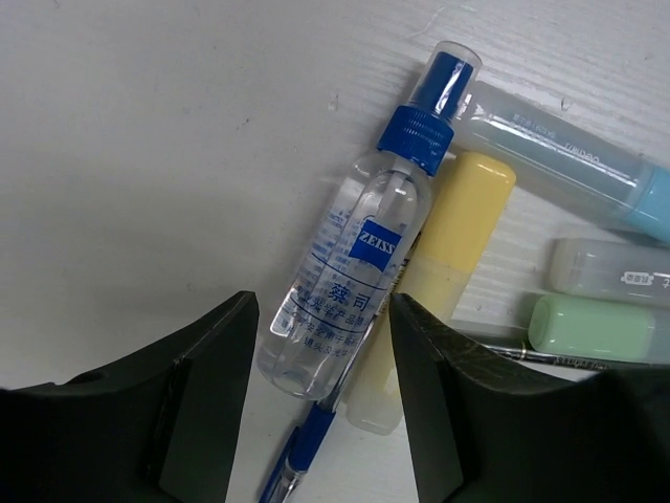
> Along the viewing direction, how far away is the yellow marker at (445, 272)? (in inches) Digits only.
6
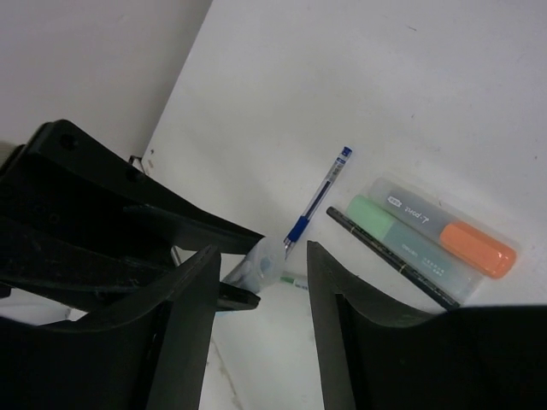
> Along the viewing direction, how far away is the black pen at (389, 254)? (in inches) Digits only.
11
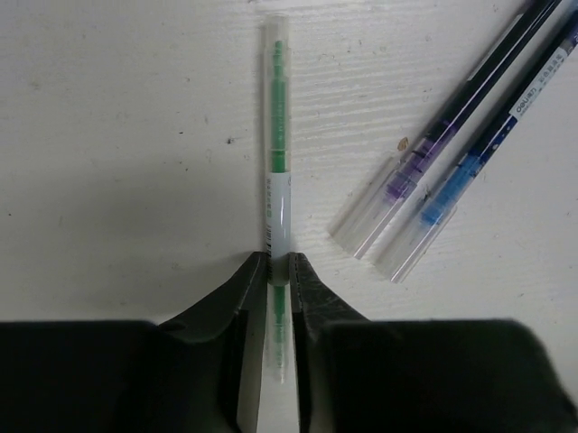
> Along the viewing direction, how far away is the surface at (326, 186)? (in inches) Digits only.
6
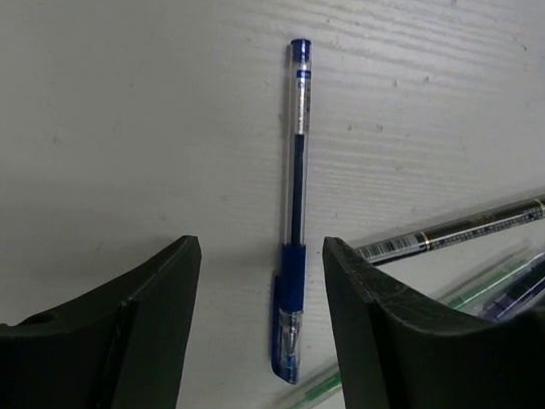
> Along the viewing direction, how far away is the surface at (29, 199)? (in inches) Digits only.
6
